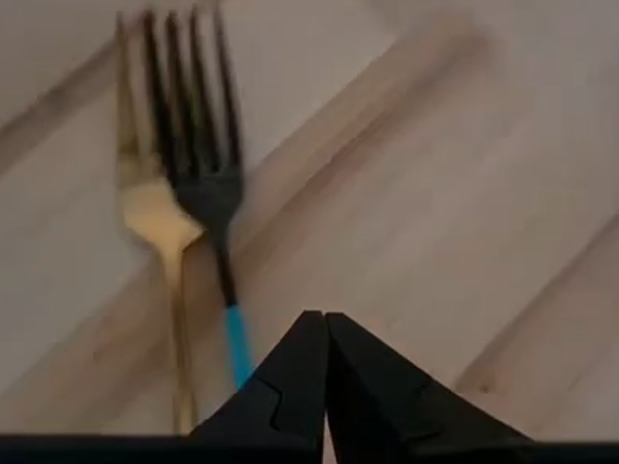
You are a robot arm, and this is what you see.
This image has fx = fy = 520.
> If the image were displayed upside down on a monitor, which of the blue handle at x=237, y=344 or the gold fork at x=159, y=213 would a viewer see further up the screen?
the blue handle
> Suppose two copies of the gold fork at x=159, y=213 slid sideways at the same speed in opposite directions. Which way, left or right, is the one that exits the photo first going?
left
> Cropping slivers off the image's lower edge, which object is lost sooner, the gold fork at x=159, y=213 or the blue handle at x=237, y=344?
the blue handle
